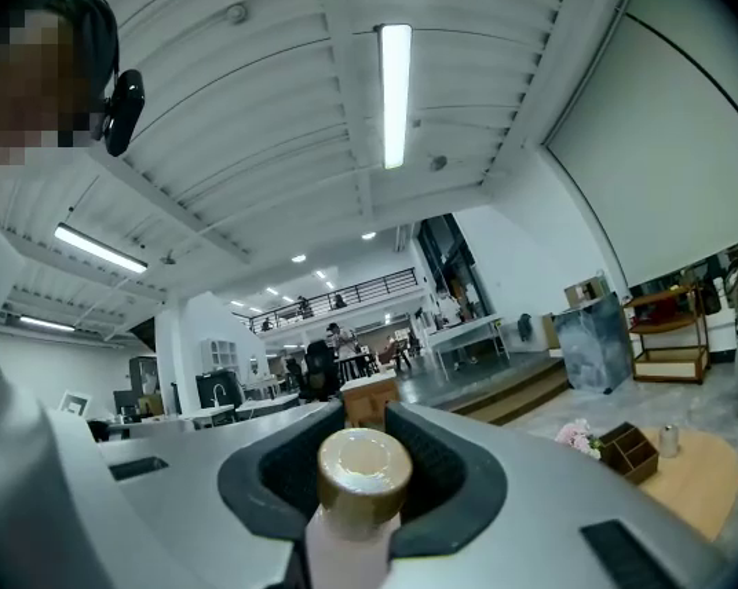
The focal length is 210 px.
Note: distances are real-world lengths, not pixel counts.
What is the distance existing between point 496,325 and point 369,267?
3.658 meters

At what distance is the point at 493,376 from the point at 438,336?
1.001 metres

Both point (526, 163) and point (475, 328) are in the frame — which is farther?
point (475, 328)

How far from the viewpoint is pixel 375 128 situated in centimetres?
164.9

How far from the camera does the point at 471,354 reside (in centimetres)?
374.0

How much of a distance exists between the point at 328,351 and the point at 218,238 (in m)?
2.246

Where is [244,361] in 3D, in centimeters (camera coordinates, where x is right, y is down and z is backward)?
(-342.4, 182.6, -503.2)

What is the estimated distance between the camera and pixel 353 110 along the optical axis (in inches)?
53.70

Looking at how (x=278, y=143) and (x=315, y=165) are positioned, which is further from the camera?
(x=315, y=165)

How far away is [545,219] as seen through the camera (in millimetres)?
1986

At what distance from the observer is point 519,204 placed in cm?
233.3

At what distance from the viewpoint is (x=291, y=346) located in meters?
6.109

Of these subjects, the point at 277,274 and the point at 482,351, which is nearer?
the point at 482,351

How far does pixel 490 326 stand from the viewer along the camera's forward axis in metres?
3.210

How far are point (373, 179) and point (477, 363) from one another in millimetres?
3295

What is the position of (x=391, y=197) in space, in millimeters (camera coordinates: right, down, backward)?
(314, -1339, -2706)

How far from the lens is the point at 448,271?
5.612 m

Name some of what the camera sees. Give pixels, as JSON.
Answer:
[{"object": "frosted plastic container", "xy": [344, 559]}, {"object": "shiny tan cap", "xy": [364, 468]}]
